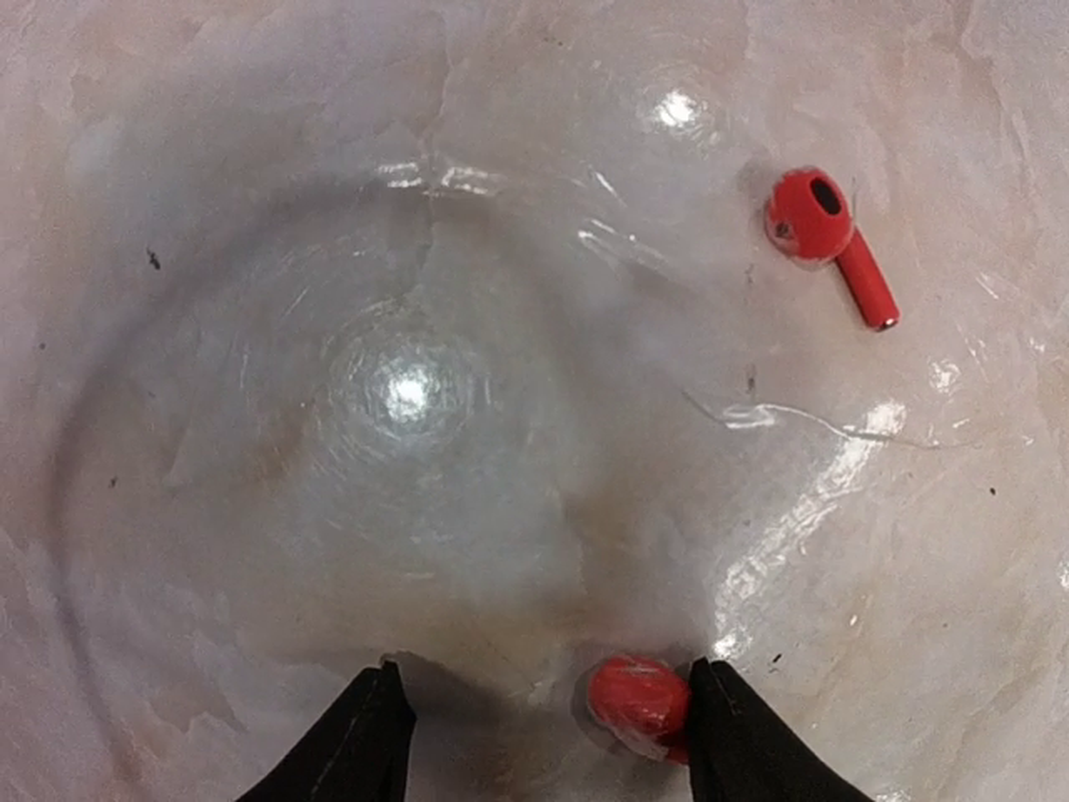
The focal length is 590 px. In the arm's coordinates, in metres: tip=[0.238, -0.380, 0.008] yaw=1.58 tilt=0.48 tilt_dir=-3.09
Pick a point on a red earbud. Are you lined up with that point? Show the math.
Red earbud: pixel (807, 213)
Spot straight below the gripper: (543, 689)
Offset right in the picture ≈ 0.043 m
Offset up in the picture ≈ 0.079 m
Picture right, in the arm's axes = (cos(yaw), sin(yaw)) = (cos(1.58), sin(1.58)) = (-0.009, 1.000)
Picture up, in the arm's axes = (-sin(yaw), cos(yaw)) = (-1.000, -0.009)
Move = offset right × picture right + offset up × picture up = 0.043 × (-0.009, 1.000) + 0.079 × (-1.000, -0.009) = (-0.079, 0.042) m
Goal = tip + move = (0.238, -0.380) + (-0.079, 0.042) = (0.159, -0.338) m
Distance to move = √((-0.079)² + 0.042²) = 0.089 m
Lined up (within 0.02 m)? 0.089 ≥ 0.02, so no
